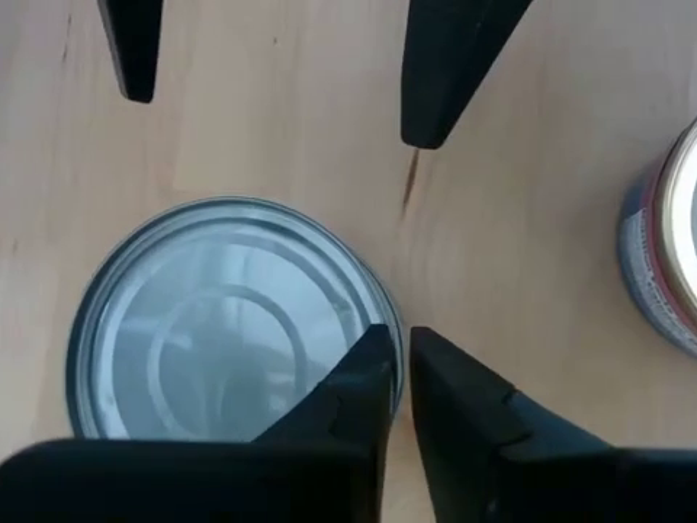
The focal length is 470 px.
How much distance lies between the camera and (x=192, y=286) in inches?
4.40

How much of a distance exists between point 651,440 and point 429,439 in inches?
4.12

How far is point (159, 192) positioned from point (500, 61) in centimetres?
13.7

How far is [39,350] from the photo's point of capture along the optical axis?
191 millimetres

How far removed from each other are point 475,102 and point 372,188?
0.047 metres

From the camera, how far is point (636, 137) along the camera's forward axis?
6.10 inches

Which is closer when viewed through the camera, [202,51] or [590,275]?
[590,275]

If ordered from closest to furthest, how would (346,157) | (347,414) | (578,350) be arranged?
(347,414) < (578,350) < (346,157)

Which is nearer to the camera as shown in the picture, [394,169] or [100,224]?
[394,169]

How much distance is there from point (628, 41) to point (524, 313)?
0.097 meters

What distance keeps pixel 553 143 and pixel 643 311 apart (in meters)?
0.061

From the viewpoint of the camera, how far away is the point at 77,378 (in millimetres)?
108

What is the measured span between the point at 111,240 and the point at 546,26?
0.599ft

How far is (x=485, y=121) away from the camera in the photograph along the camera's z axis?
0.540 feet

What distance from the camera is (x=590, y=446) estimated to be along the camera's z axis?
0.179 feet

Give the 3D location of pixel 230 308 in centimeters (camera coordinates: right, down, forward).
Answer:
(-2.8, 1.1, 11.1)

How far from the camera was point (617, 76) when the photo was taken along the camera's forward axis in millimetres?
158

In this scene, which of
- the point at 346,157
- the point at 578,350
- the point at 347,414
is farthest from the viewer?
the point at 346,157

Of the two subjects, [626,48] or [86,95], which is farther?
[86,95]

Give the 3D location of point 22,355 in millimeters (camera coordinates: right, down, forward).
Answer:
(-137, 39, 193)

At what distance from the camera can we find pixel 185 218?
11.3 cm

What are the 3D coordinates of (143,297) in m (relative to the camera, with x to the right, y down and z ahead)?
(-0.049, 0.009, 0.111)

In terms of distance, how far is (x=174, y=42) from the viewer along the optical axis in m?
0.192
